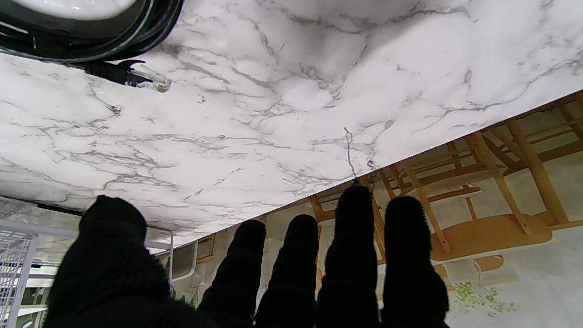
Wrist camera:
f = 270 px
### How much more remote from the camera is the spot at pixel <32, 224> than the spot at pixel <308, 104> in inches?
2.8 inches

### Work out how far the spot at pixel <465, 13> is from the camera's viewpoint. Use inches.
6.9 inches

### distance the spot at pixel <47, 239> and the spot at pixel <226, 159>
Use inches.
14.9 inches

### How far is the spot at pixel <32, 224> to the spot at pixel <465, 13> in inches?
18.1 inches

